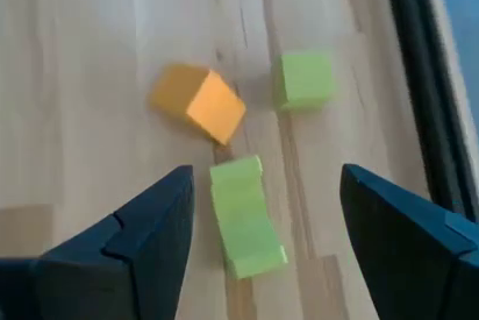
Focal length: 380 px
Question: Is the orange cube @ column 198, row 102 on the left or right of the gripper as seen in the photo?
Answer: left

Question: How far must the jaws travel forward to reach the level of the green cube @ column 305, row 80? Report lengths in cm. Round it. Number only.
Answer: 12

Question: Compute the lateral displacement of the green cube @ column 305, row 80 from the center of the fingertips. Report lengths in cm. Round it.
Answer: 3 to the right

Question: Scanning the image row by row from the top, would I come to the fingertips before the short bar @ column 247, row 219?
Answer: yes

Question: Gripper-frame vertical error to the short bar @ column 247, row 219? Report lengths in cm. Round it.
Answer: 8 down

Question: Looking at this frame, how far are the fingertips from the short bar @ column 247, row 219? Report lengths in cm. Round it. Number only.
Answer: 12

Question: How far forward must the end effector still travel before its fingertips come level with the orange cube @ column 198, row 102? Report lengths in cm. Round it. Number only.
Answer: 11

